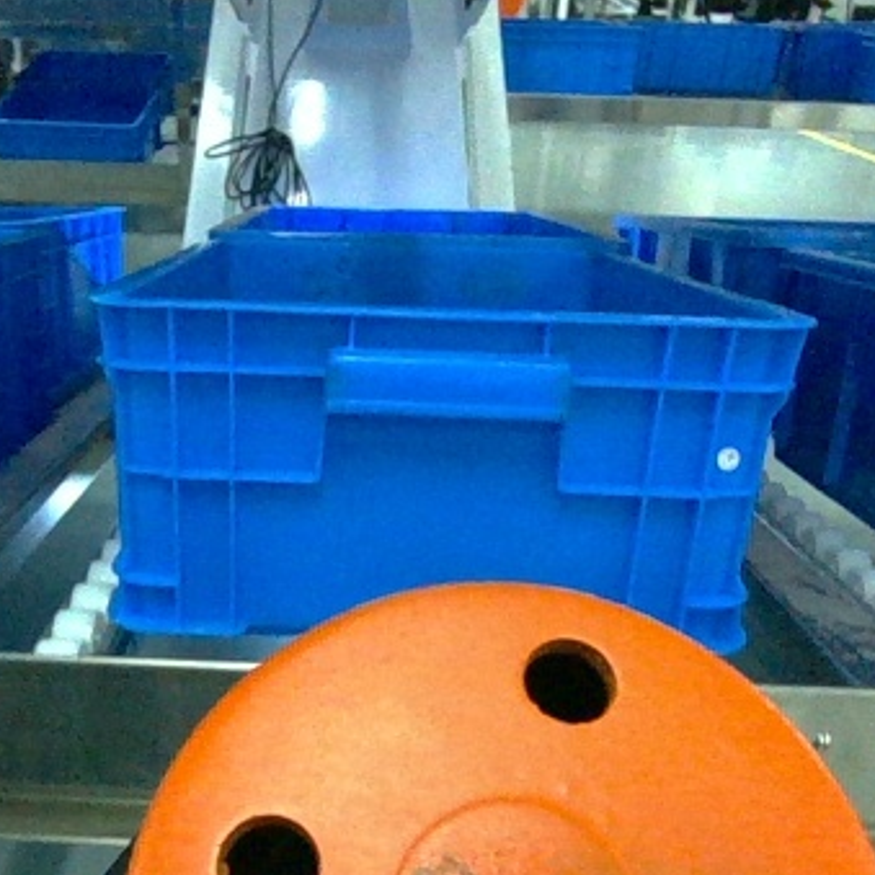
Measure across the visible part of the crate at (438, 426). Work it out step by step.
Physical span ≈ 29.2 cm
Edges: (113, 417), (766, 437)
Span in pixels = √((766 - 113)² + (437 - 417)²) = 653 px
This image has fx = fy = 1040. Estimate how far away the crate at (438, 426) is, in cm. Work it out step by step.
Depth = focal length × physical span / span in pixels = 1040 × 29.2 / 653 = 46.5 cm
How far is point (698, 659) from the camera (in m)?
0.079
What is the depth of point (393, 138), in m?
1.475
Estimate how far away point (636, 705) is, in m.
0.077
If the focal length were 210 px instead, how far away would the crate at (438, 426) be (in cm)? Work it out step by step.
Depth = focal length × physical span / span in pixels = 210 × 29.2 / 653 = 9.4 cm
